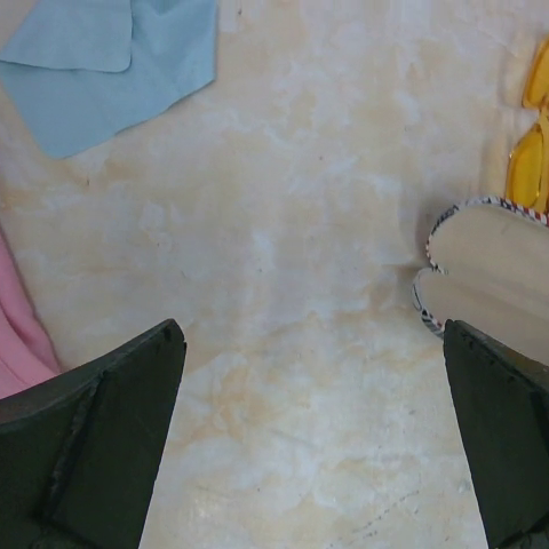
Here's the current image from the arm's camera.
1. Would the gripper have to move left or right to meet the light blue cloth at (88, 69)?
Left!
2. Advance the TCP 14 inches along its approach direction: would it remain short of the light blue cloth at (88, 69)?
Nope.
